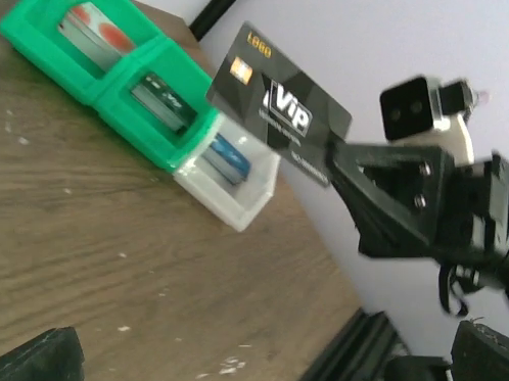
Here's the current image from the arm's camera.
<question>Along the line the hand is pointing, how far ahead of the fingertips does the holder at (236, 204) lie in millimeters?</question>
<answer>415 mm</answer>
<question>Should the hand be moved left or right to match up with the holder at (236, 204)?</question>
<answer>left</answer>
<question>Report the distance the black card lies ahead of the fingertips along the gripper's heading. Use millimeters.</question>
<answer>130 mm</answer>
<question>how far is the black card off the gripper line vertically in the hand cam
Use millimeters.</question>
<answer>up 40 mm</answer>
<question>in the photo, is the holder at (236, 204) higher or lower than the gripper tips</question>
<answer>higher</answer>
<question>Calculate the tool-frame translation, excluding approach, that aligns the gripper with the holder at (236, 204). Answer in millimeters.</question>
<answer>left 39 mm; down 155 mm</answer>
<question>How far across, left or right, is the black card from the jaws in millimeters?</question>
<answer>left 3 mm</answer>
